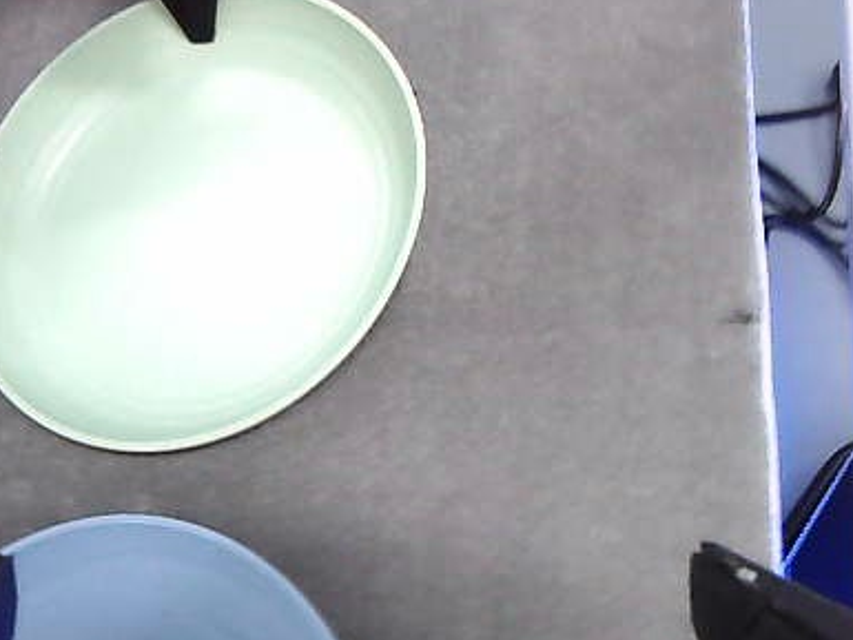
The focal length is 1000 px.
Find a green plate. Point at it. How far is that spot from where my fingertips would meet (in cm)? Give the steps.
Where the fingertips would meet: at (355, 583), depth ~ 13.3 cm
Green plate: at (193, 218), depth ~ 42.3 cm
Forward = object depth - fingertip depth = 42.3 - 13.3 = 29.0 cm
Right of the fingertips ~ -6.8 cm
Down from the fingertips ~ -9.5 cm
Distance = sqrt(forward**2 + right**2 + down**2) = sqrt(29.0**2 + (-6.8)**2 + (-9.5)**2) = 31.3 cm
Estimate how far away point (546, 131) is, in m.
0.388
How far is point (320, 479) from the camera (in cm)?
36.5
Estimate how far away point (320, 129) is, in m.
0.420
